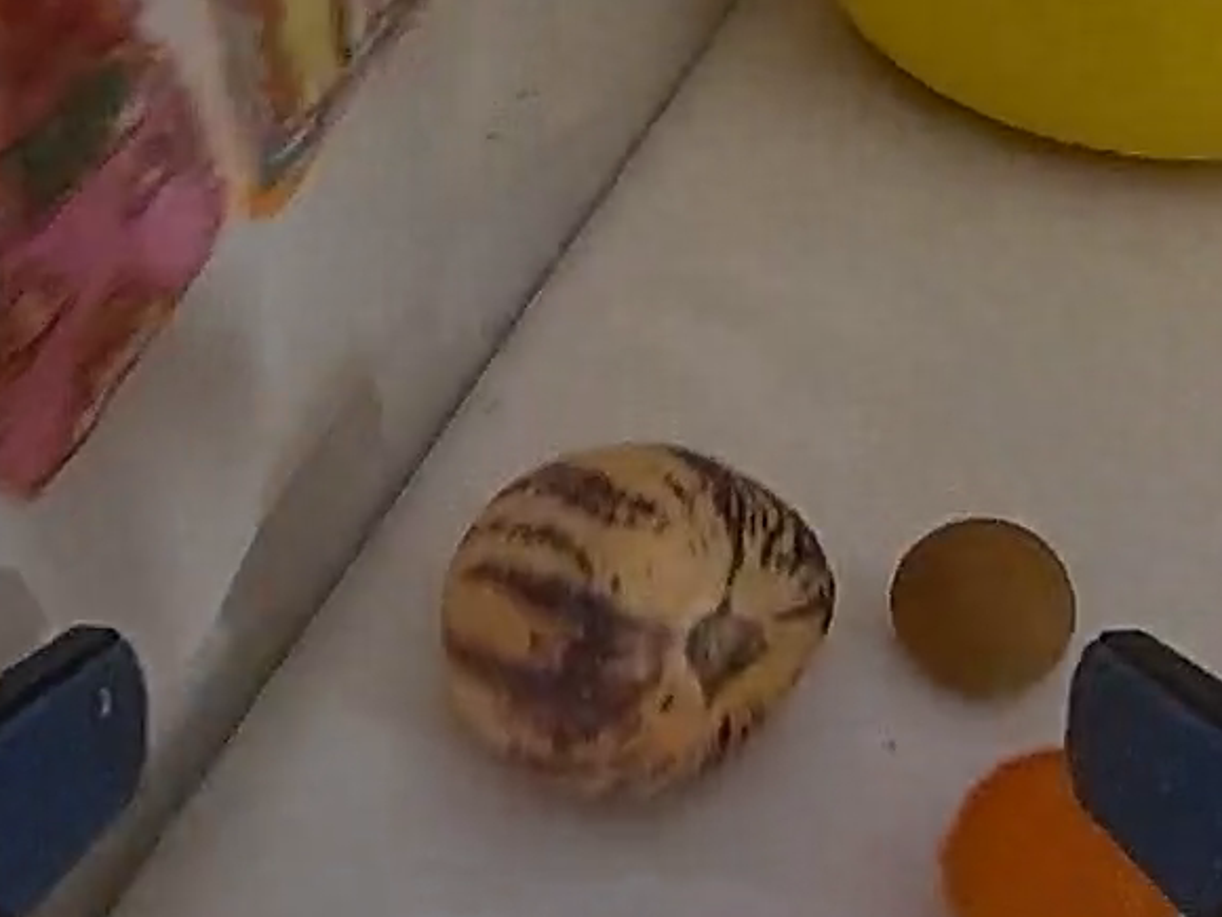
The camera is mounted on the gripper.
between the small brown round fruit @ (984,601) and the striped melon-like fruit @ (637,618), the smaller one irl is the small brown round fruit.
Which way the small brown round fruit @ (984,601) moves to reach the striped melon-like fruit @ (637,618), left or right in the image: left.
